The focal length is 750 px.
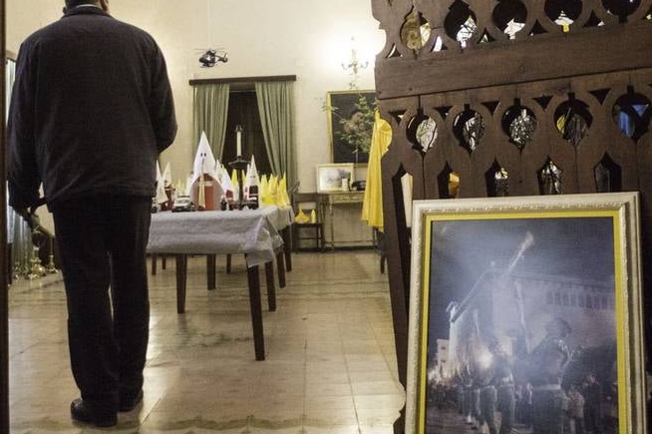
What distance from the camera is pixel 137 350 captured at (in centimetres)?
306

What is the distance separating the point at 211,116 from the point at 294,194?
1746 millimetres

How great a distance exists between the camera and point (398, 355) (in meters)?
2.39

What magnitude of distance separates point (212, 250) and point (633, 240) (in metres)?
2.43

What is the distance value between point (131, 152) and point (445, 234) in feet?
4.11

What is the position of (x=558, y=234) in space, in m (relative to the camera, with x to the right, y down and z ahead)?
(0.58, 0.04, 2.02)

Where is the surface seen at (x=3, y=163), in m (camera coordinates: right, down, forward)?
(-1.07, -0.18, 2.37)

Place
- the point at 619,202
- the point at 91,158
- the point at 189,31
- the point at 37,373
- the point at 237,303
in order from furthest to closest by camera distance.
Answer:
the point at 189,31 > the point at 237,303 > the point at 37,373 > the point at 91,158 > the point at 619,202

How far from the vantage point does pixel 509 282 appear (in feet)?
6.81

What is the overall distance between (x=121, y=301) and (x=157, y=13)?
9.29 m

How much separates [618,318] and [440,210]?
520 mm

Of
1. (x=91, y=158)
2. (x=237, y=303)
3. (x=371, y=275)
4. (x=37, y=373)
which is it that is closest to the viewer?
(x=91, y=158)

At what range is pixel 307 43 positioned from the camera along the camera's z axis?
11595 mm

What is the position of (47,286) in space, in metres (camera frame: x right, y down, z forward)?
(-2.90, 0.73, 7.58)

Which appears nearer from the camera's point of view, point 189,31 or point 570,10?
point 570,10

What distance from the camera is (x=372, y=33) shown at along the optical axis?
37.9 ft

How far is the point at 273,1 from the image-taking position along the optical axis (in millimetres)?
11552

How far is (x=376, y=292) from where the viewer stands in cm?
643

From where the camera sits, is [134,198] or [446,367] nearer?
[446,367]

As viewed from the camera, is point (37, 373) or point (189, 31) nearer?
point (37, 373)

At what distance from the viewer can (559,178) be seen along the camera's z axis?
2.14 meters

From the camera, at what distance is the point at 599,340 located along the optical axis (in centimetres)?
195

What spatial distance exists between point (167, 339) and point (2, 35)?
8.26ft
